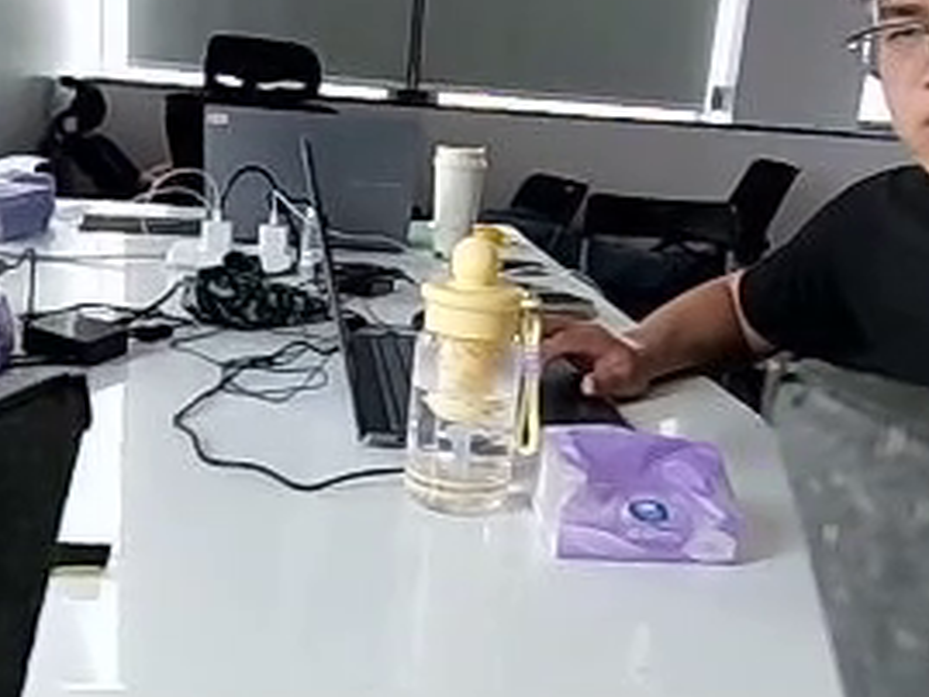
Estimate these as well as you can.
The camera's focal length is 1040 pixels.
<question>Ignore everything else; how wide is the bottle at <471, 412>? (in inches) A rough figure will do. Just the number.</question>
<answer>3</answer>
